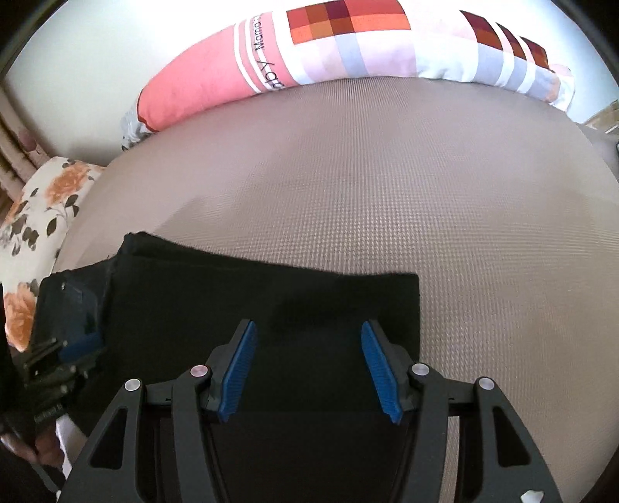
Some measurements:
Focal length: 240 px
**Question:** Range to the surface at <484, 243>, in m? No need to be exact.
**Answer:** 0.13 metres, roughly.

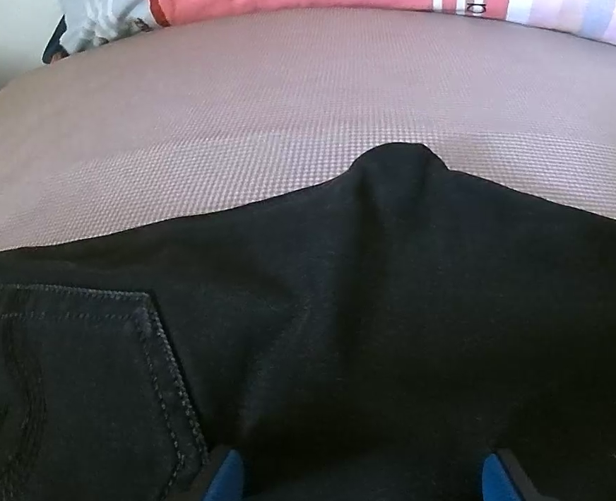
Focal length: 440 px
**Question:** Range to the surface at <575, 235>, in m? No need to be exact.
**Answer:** 0.15 metres, roughly.

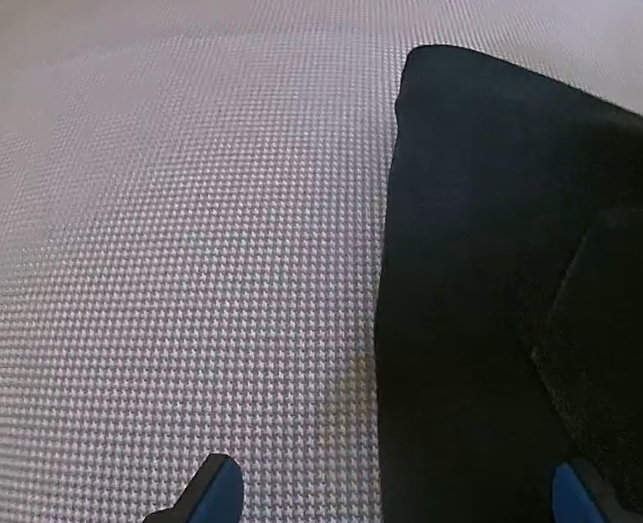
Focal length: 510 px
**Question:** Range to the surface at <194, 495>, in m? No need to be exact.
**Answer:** 0.10 metres, roughly.

